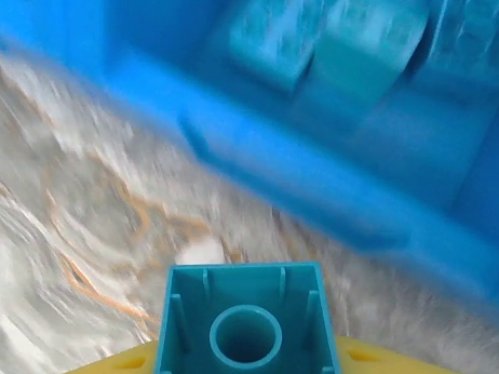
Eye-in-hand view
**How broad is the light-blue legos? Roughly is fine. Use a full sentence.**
For one of the light-blue legos, the width is 0.03m.

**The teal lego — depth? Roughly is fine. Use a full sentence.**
The z-distance from the camera to the teal lego is 0.09m.

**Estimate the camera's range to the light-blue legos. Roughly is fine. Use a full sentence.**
In camera coordinates, the light-blue legos has a depth of 0.15m.

